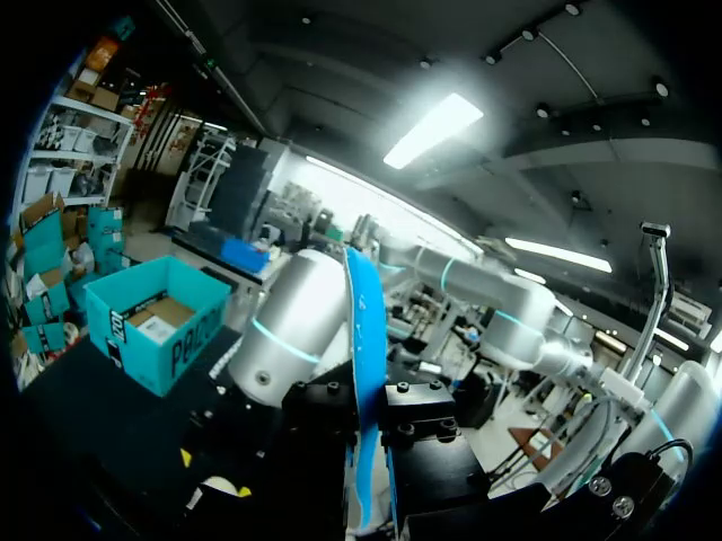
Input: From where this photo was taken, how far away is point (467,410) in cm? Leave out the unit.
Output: 182
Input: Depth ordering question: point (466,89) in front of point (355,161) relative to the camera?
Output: yes
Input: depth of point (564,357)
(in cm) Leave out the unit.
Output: 45
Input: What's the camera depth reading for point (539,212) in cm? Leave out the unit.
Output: 312
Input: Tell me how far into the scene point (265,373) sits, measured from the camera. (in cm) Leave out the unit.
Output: 23
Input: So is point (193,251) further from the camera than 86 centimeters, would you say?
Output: yes
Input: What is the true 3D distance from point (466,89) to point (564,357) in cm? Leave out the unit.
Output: 254
